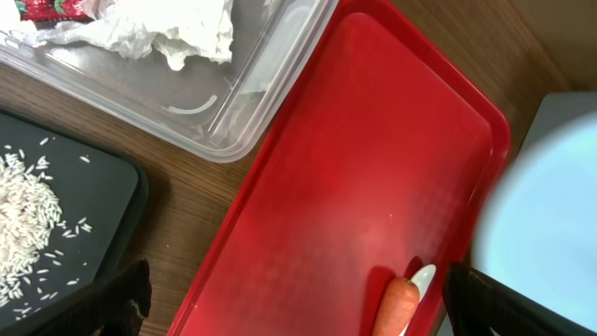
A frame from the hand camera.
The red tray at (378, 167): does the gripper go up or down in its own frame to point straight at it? down
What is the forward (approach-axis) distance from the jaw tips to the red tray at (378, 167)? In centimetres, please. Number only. 22.4
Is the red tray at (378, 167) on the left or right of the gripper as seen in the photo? right
